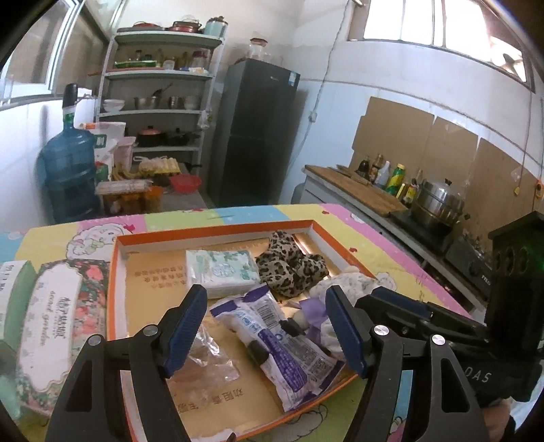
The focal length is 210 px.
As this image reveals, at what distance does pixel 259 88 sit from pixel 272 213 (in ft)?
5.31

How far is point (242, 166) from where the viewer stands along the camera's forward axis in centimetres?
189.1

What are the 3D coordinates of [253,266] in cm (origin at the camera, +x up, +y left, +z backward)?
(-3.8, 1.6, -23.1)

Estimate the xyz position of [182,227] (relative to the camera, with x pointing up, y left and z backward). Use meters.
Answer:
(0.008, 0.134, -0.311)

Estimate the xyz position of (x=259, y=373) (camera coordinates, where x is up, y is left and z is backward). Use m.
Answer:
(-0.121, 0.007, -0.151)

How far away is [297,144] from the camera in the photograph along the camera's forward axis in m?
2.03

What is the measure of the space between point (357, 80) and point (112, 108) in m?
2.06

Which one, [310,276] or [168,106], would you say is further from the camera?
[168,106]

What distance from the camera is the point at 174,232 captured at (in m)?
0.24

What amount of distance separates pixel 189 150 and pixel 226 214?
166.7 centimetres

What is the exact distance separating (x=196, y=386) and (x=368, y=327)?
4.70 inches

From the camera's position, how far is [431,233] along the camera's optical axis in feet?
2.42

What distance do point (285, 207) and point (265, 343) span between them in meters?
0.35

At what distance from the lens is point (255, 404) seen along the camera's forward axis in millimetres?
126

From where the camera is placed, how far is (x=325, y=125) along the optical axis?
169.0cm

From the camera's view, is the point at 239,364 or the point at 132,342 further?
the point at 239,364

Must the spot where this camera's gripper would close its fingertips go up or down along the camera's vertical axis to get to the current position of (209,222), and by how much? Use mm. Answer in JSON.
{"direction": "up", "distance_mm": 52}

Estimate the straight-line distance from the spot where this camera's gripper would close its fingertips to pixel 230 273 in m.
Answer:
0.09

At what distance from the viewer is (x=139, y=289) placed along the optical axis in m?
0.19

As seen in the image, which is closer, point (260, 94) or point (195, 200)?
point (195, 200)

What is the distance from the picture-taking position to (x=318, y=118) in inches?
68.33

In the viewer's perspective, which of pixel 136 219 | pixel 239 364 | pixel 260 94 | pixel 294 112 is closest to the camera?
pixel 239 364

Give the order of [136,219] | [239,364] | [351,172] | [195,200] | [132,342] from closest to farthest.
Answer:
[132,342], [239,364], [136,219], [195,200], [351,172]

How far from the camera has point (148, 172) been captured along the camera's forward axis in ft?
3.64

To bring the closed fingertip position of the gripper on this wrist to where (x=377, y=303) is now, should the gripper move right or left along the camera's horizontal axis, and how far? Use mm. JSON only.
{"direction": "right", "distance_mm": 73}

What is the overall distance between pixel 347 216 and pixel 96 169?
99.3 centimetres

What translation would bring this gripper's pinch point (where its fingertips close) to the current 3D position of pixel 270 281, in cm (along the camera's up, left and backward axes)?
(-1.8, -0.3, -9.2)
